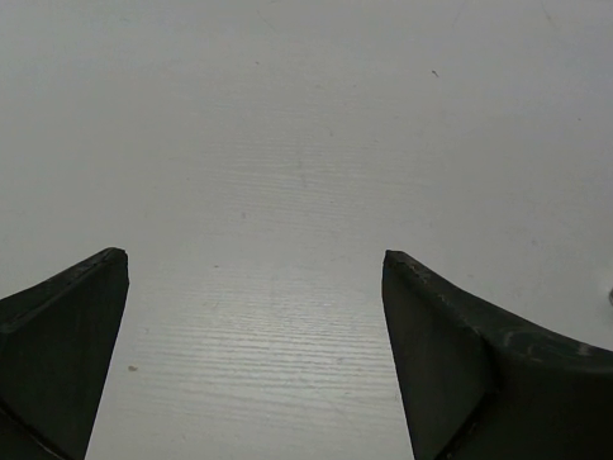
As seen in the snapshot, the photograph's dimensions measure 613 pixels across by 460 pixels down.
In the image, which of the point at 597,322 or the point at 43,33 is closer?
the point at 597,322

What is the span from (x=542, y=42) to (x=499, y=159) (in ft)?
0.59

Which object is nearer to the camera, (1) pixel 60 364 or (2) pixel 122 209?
(1) pixel 60 364

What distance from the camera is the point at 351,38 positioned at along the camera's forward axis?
538mm

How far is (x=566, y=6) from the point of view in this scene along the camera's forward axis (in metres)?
0.59

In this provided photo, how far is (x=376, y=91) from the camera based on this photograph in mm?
509

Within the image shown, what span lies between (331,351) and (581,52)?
0.44m

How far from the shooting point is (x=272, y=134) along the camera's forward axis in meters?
0.47

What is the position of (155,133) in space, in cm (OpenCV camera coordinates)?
(-14.4, -9.2, 46.2)

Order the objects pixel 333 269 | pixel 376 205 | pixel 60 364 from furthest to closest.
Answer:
pixel 376 205
pixel 333 269
pixel 60 364

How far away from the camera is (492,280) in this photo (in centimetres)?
43.3

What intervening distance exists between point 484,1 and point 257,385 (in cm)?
50.0

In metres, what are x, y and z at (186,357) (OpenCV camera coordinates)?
(-0.092, 0.098, 0.379)

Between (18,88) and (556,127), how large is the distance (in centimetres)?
54.3

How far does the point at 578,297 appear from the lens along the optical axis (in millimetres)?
434

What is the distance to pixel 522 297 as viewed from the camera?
0.43m

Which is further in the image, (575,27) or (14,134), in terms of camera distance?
(575,27)

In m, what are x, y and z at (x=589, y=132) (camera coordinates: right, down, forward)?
(0.284, -0.098, 0.512)

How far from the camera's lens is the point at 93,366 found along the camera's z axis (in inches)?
4.71

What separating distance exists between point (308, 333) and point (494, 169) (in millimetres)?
241

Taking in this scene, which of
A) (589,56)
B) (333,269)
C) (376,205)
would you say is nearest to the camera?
(333,269)

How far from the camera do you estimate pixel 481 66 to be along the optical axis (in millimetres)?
538

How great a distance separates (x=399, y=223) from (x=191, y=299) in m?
0.19
